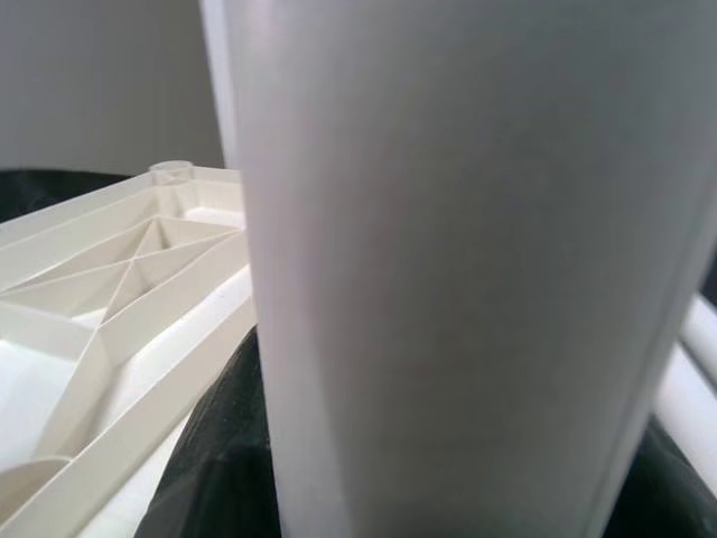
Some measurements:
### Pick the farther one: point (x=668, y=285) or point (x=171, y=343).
point (x=171, y=343)

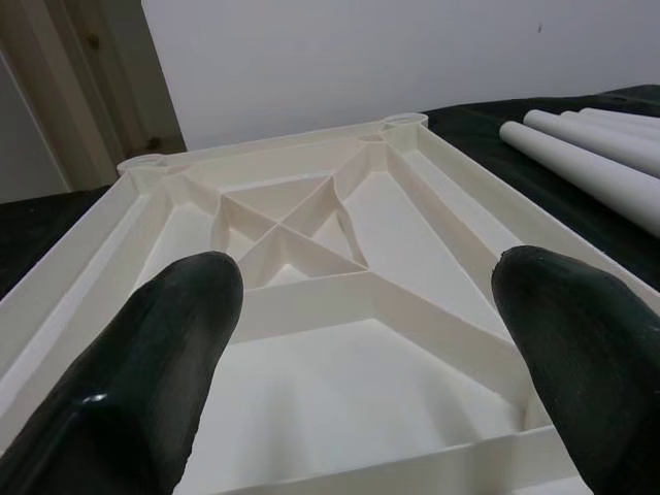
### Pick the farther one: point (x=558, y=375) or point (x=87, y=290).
point (x=87, y=290)

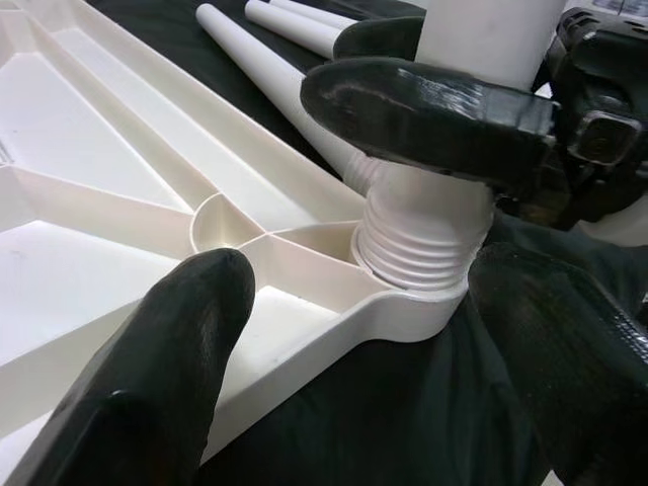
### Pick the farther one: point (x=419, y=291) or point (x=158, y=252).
point (x=158, y=252)

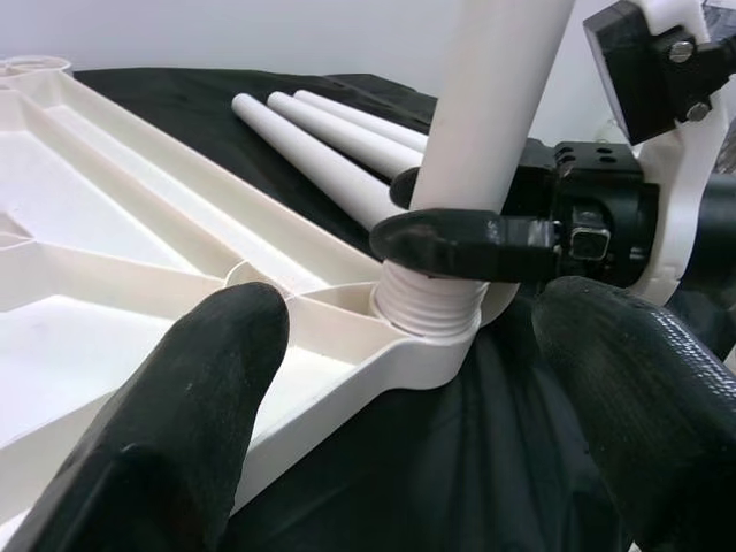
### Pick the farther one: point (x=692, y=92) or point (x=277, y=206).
point (x=277, y=206)

